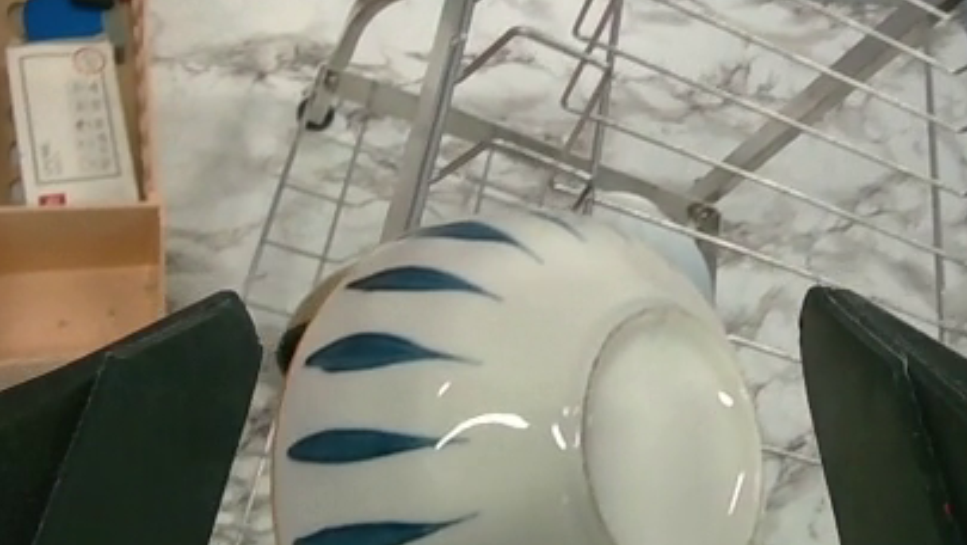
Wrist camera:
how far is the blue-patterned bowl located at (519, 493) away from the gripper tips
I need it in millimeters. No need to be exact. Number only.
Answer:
31
